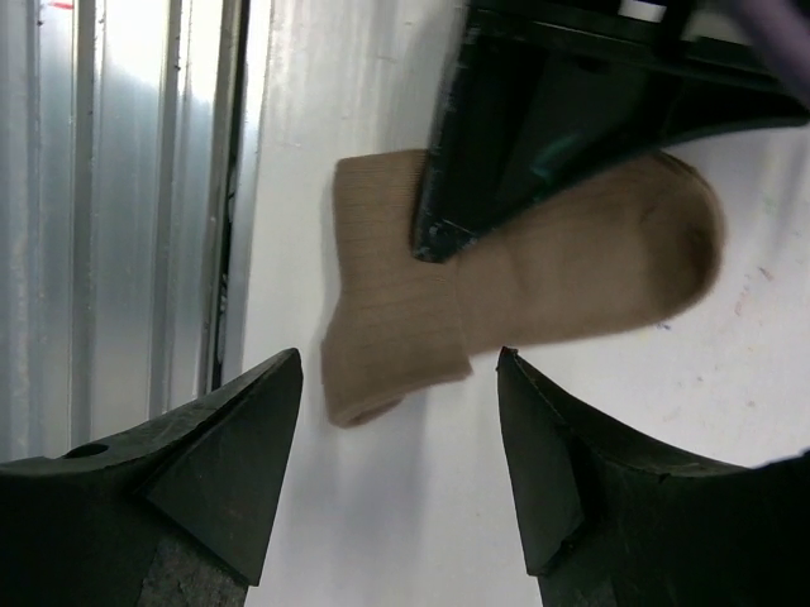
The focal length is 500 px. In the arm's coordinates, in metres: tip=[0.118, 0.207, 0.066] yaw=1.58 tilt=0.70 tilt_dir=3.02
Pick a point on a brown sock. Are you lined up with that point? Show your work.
Brown sock: at (611, 258)
Going straight down, the gripper lands at: (391, 334)
Gap right in the image ≈ 0.093 m
Gap up in the image ≈ 0.024 m
Image right, in the arm's axes = (cos(yaw), sin(yaw)) = (cos(1.58), sin(1.58)) = (-0.009, 1.000)
Image up, in the arm's axes = (-sin(yaw), cos(yaw)) = (-1.000, -0.009)
Move = gap right × image right + gap up × image up = 0.093 × (-0.009, 1.000) + 0.024 × (-1.000, -0.009) = (-0.025, 0.093) m
Goal = tip + move = (0.118, 0.207) + (-0.025, 0.093) = (0.093, 0.300) m
Distance to move = √((-0.025)² + 0.093²) = 0.096 m
Lined up (within 0.02 m)? 0.096 ≥ 0.02, so no
